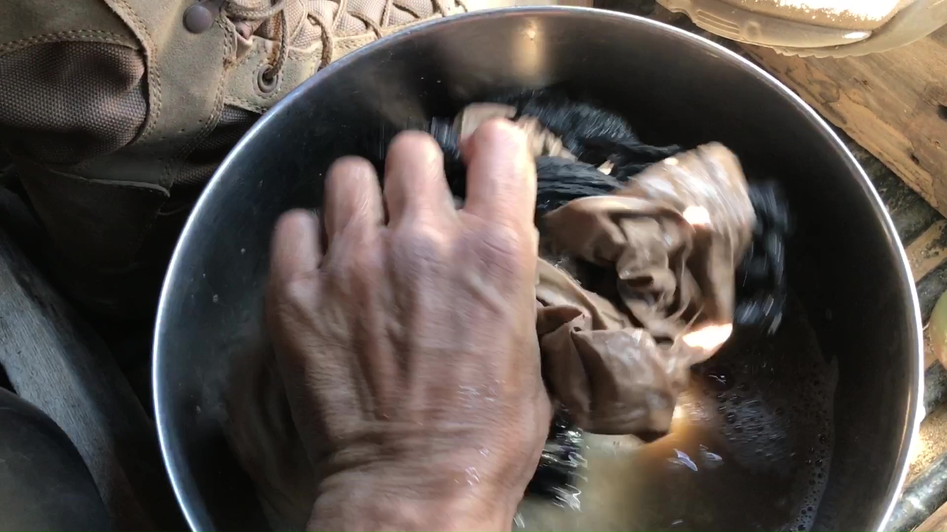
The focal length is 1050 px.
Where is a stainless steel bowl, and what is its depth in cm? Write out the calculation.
Position in the image: (625, 82)
Endpoints: (188, 223), (892, 229)
Apparent span = √((892 − 188)² + (229 − 223)²) = 704 px
Real span ≈ 26.7 cm
Depth = focal length × real span / apparent span = 1050 × 26.7 / 704 = 39.8 cm
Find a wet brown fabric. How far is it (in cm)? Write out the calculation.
Position in the image: (650, 286)
Endpoints: (579, 425), (712, 144)
Apparent span = √((712 − 579)² + (425 − 144)²) = 311 px
Real span ≈ 10.7 cm
Depth = focal length × real span / apparent span = 1050 × 10.7 / 311 = 36.1 cm
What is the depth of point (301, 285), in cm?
34.7
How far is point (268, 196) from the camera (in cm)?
41.1
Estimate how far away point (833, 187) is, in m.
0.39
